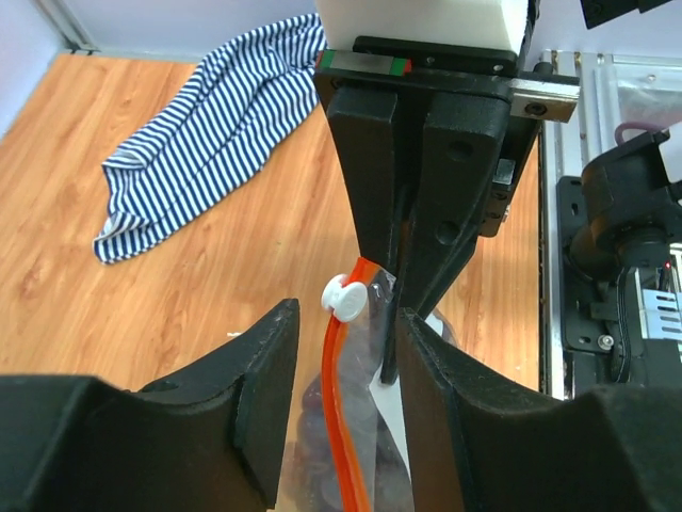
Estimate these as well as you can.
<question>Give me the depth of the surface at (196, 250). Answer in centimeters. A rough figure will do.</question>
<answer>47cm</answer>
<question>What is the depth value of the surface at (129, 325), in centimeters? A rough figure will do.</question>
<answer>44cm</answer>
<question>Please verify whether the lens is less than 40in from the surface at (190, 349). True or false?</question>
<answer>True</answer>
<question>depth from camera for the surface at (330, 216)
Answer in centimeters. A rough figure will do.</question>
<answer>48cm</answer>
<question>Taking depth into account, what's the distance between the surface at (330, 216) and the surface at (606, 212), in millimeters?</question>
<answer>272mm</answer>
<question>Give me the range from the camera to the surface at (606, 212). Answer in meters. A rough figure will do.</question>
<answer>0.32m</answer>
